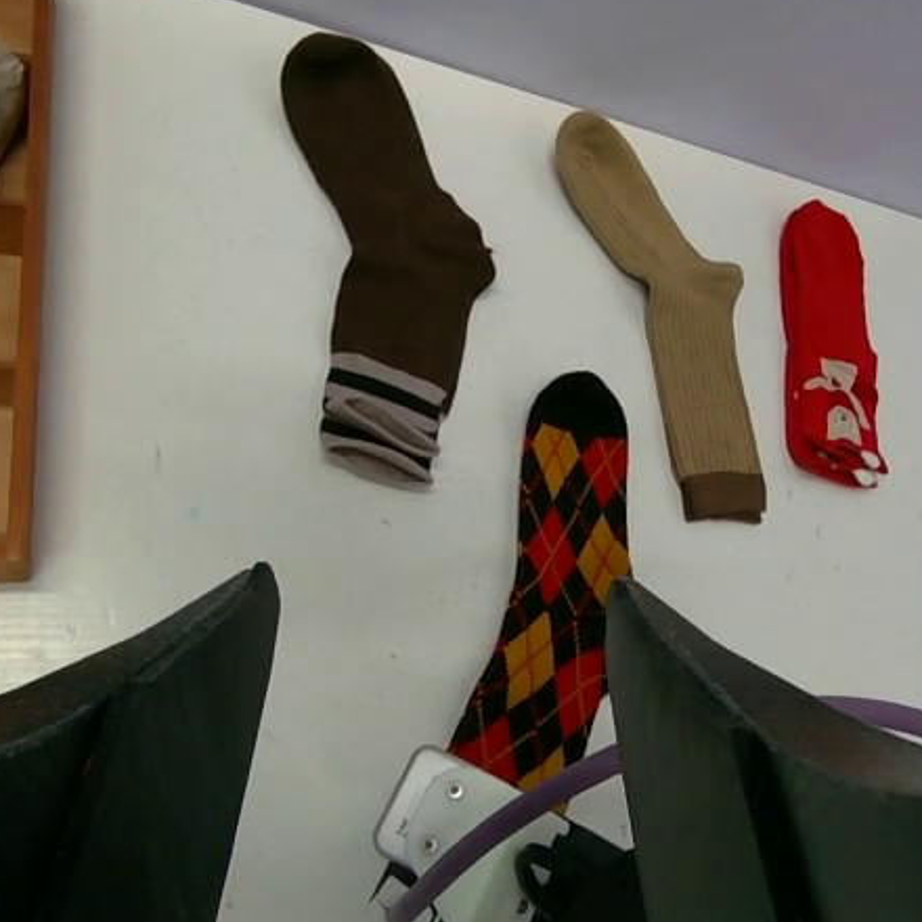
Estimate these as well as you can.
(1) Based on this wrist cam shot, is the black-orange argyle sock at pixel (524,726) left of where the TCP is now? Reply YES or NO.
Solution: NO
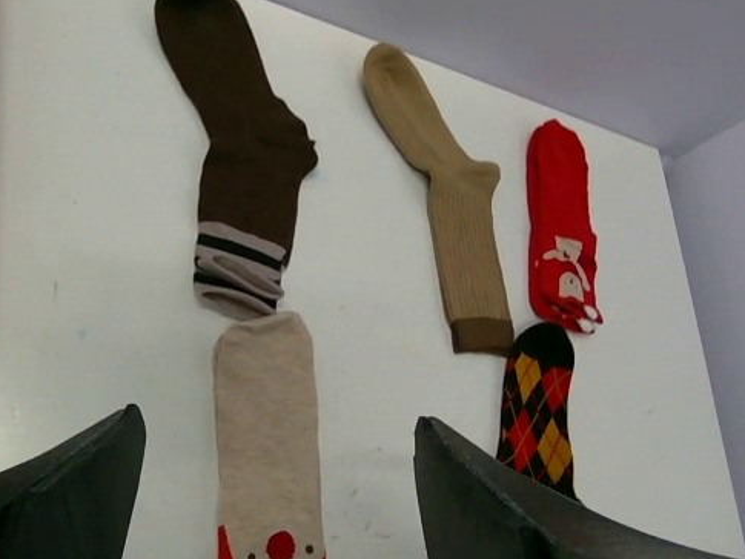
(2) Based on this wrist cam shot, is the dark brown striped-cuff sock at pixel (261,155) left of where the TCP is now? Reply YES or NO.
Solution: YES
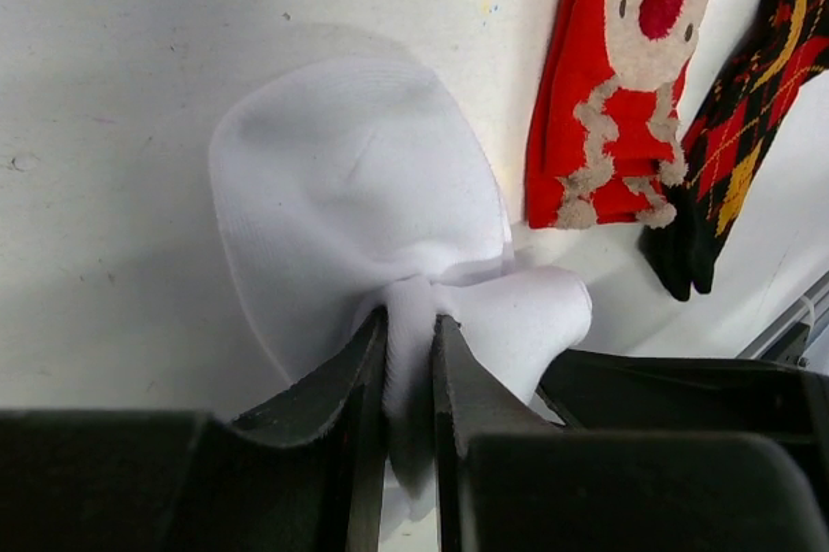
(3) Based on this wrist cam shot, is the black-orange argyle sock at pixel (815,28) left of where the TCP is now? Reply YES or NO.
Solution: NO
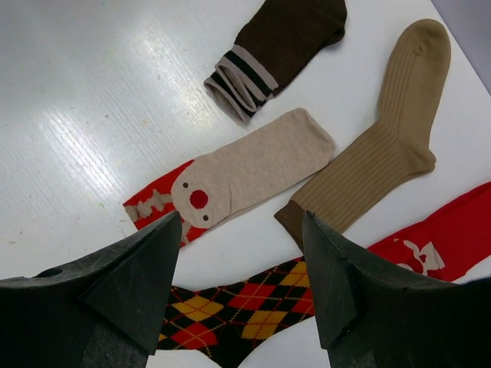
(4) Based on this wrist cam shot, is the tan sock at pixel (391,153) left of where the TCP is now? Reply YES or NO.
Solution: NO
